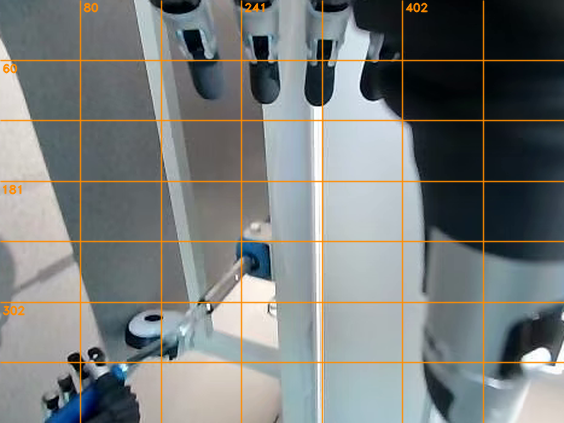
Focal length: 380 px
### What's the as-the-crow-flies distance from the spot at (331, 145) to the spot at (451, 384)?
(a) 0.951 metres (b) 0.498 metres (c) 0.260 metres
c

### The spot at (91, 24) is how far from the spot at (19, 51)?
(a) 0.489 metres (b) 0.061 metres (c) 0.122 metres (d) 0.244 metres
c

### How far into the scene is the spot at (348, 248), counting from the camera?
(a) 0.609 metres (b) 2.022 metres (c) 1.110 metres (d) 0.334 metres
d

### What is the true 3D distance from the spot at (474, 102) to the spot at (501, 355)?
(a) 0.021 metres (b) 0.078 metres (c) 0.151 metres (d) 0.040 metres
d

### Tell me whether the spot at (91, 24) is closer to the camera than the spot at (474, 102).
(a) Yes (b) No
b

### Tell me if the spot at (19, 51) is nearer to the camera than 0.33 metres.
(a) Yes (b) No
b

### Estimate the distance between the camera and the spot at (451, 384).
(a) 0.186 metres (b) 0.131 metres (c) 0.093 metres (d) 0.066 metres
d

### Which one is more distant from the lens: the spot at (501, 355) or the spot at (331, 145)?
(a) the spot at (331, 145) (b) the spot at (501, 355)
a

